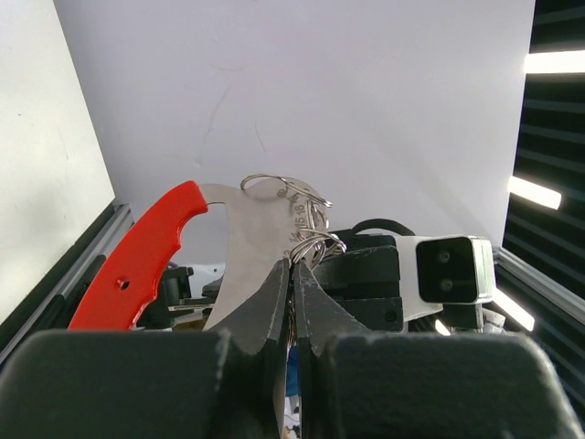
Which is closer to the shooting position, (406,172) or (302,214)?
(302,214)

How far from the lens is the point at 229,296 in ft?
0.515

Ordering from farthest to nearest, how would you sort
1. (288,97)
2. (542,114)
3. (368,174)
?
(542,114)
(368,174)
(288,97)

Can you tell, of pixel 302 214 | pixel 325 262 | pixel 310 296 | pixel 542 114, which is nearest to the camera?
pixel 310 296

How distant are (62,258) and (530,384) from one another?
0.557 meters

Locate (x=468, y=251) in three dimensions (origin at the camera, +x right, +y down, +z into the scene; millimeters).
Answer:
(108, 16, 221)

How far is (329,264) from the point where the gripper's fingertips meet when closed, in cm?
6.8

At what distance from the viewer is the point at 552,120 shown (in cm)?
223.3

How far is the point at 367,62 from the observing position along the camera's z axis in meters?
0.715

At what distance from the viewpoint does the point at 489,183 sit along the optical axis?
2.869ft

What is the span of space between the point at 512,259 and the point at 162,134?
864mm

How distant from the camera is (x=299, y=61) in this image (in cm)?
69.5

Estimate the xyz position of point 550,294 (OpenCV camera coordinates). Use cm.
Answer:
(53.0, 14.2, 73.3)

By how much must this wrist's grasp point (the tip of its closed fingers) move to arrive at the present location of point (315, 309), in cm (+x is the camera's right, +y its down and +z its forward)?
(0.7, 0.4, -5.8)

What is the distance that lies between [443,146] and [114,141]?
70.1 centimetres

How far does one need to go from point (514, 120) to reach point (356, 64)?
1.336 ft

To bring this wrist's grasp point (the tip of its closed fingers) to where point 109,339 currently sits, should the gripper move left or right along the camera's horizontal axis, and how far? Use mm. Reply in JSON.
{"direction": "left", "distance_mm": 16}

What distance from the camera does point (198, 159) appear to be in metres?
0.744

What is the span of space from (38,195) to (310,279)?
46.2 cm

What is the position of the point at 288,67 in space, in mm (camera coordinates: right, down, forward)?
(-12, -308, 697)

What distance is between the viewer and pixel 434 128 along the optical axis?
790 millimetres

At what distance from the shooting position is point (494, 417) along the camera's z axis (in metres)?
0.029

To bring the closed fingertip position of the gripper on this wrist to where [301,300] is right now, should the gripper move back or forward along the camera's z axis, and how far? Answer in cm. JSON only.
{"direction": "back", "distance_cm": 5.1}

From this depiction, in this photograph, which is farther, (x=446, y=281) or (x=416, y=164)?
(x=416, y=164)

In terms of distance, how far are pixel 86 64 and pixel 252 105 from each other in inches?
12.06

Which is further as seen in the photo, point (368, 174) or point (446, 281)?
point (368, 174)

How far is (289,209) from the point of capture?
169mm
